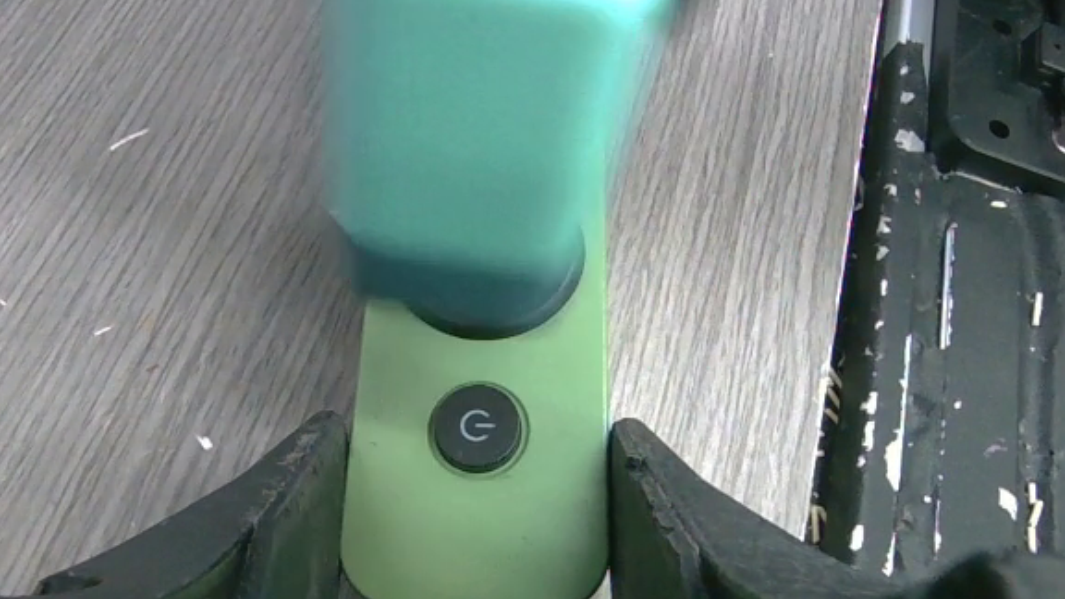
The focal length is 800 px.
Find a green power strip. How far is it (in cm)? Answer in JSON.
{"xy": [465, 540], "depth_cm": 13.1}
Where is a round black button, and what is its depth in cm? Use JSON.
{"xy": [476, 420], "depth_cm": 13.6}
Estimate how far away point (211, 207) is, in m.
0.182
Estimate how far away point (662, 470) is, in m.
0.113
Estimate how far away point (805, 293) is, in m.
0.199
